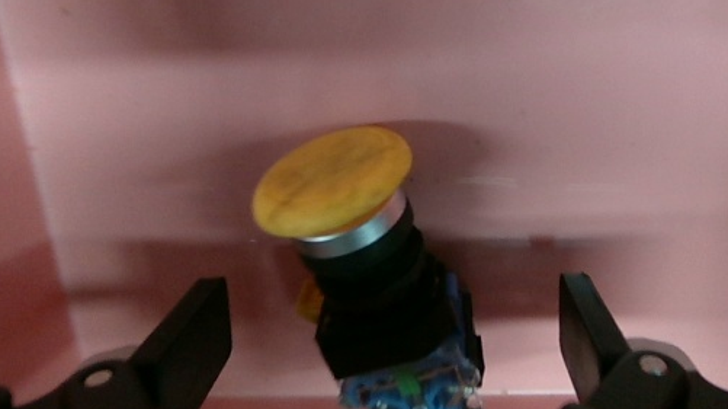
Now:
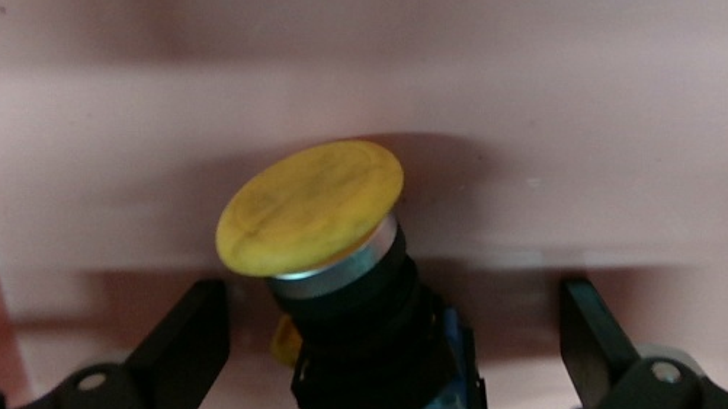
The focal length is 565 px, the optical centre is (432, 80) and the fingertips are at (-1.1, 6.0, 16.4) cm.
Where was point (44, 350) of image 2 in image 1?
[92, 315]
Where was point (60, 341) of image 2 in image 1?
[106, 307]
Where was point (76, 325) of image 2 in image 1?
[120, 292]
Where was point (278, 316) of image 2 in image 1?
[302, 278]
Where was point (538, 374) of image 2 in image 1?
[527, 334]
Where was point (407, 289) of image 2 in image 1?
[414, 254]
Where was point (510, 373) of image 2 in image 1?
[503, 331]
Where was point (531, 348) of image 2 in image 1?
[522, 310]
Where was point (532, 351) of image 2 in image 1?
[523, 313]
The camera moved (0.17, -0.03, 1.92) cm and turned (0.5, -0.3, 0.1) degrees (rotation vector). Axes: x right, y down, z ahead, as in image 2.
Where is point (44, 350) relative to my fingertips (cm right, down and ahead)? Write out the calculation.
Match in image 1: (92, 315)
Lens distortion: small
With the camera's turn undone = (92, 315) rotated by (-0.5, 0.3, -0.1) degrees = (95, 321)
Shift in x = 95 - 44 = 51 px
Pixels from centre = 95 - 432 = -337 px
Depth = (focal length · move right - pixels from centre · move ahead) / shift = (565 · 0.17 - (-337) · 1.92) / 51 = (96.05 - (-647.04)) / 51 = 743.09 / 51 = 14.6 cm
Right of the camera ≈ -10.2 cm
Down from the camera ≈ 7.0 cm
Offset = (right, down, depth) - fingertips = (-10.2, 7.0, 14.6) - (-1.1, 6.0, 16.4) = (-9.1, 1.0, -1.8) cm
Between the fingers? no
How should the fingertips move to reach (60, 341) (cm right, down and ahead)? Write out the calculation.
Match in image 1: (106, 307)
Lens distortion: small
With the camera's turn undone = (106, 307) rotated by (-0.5, 0.3, -0.1) degrees = (109, 313)
Shift in x = 109 - 60 = 49 px
Pixels from centre = 109 - 432 = -323 px
Depth = (focal length · move right - pixels from centre · move ahead) / shift = (565 · 0.17 - (-323) · 1.92) / 49 = (96.05 - (-620.16)) / 49 = 716.21 / 49 = 14.6 cm
Right of the camera = (x - centre x) · depth / focal length = (60 - 432) · 14.6 / 565 = -9.6 cm
Down from the camera = (y - centre y) · depth / focal length = (341 - 80) · 14.6 / 565 = 6.7 cm
Offset = (right, down, depth) - fingertips = (-9.6, 6.7, 14.6) - (-1.1, 6.0, 16.4) = (-8.5, 0.7, -1.8) cm
Between the fingers? no
